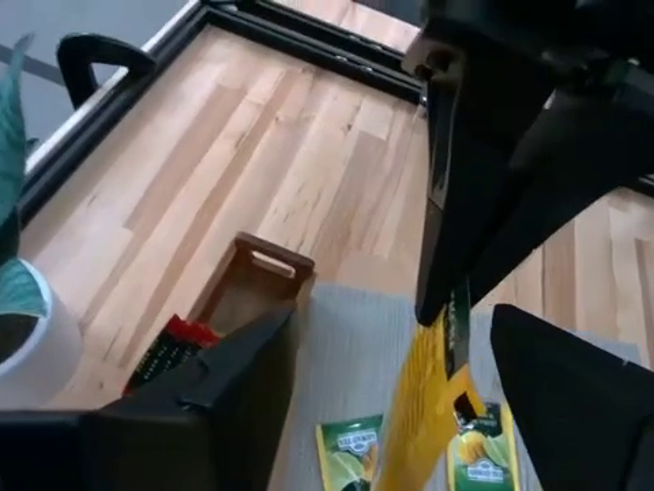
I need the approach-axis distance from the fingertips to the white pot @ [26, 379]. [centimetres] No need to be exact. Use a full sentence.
The remaining forward travel before the fingers are even with the white pot @ [26, 379] is 14 cm.

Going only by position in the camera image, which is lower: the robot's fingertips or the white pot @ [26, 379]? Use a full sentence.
The white pot @ [26, 379] is lower in the camera image.

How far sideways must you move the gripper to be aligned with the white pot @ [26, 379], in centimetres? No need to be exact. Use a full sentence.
With respect to the gripper tips, the lateral displacement of the white pot @ [26, 379] is 23 cm left.

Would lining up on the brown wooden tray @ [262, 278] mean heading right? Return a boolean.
false

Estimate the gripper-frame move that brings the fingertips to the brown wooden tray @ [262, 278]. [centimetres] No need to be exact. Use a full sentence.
It's 10 cm left, 11 cm down and 27 cm forward in the gripper's frame.

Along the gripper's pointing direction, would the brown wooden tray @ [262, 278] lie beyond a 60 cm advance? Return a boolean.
false

